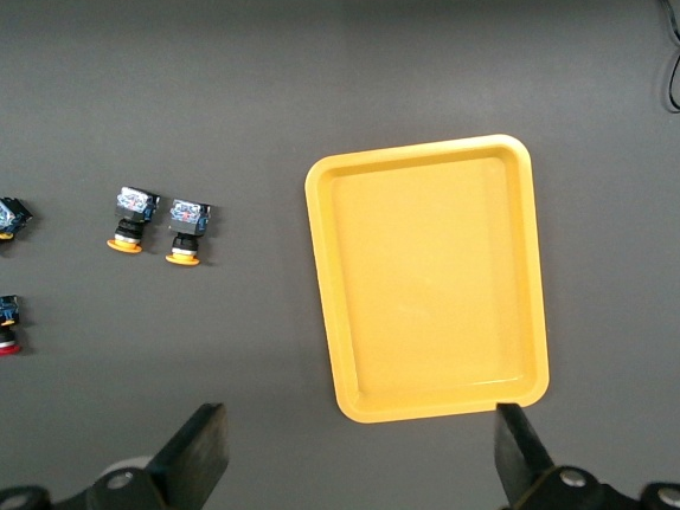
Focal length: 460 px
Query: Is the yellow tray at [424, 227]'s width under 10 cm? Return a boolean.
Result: False
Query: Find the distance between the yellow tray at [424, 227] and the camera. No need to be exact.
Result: It's about 22 in away.
